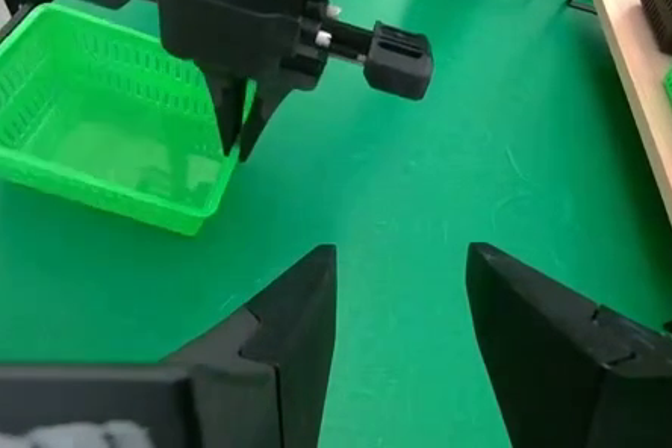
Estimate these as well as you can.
Q: Say whether the green basket at (79, 115) is less than 700 mm from the pincer tips.
A: yes
